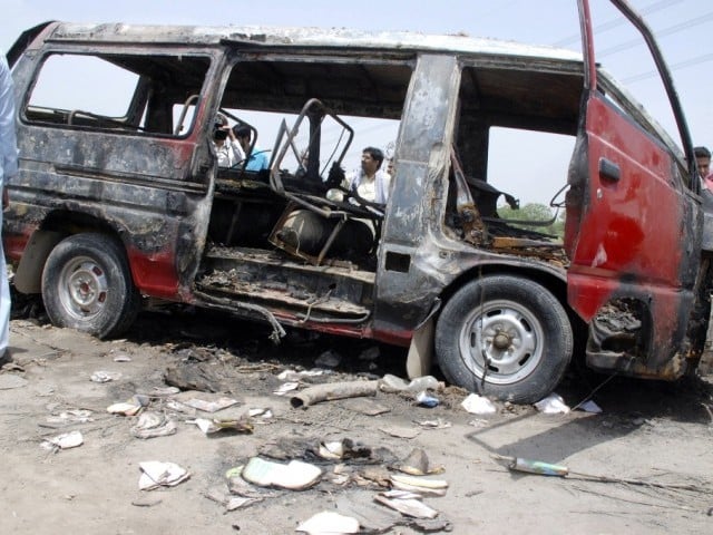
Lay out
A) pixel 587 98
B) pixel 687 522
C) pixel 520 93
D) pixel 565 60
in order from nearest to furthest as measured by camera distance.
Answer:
pixel 687 522
pixel 587 98
pixel 565 60
pixel 520 93

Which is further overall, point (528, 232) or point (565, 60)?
point (528, 232)

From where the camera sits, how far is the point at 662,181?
421 cm

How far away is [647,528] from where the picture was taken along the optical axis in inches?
112

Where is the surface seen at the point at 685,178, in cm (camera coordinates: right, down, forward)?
(207, -56, 450)

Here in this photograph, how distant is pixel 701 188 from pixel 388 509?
3.12m

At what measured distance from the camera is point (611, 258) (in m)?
4.08

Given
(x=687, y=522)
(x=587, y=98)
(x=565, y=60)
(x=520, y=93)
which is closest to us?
(x=687, y=522)

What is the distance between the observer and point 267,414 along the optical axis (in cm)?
398

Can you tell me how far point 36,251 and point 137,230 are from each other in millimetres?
1058

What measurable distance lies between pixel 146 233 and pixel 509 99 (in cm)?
304

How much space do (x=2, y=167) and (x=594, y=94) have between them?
12.0ft

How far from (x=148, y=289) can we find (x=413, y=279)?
2.03m

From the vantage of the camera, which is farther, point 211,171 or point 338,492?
point 211,171

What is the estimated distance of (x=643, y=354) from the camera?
4.22m

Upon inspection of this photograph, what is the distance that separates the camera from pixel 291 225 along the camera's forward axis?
514 centimetres

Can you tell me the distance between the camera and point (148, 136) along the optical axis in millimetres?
5219

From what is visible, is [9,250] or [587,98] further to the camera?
[9,250]

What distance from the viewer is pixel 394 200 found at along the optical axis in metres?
4.57

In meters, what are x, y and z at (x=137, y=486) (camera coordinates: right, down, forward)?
(-0.90, 0.90, 2.95)

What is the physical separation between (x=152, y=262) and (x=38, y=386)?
1.25m

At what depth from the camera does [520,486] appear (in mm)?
3213

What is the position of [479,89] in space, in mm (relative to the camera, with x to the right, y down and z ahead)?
(969, -1398, 5625)
